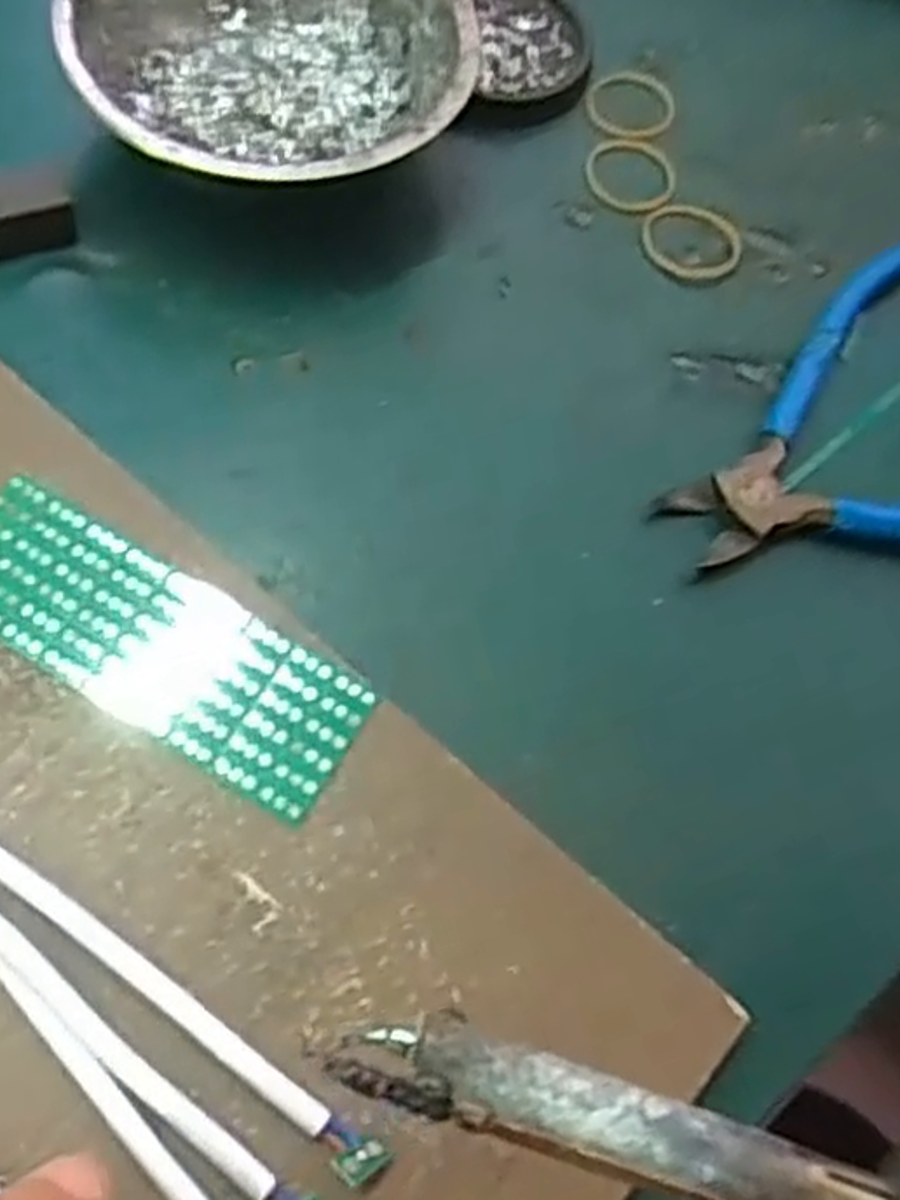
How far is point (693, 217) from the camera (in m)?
0.38
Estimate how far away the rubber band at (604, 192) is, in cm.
39.1
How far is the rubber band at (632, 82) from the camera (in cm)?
40.6
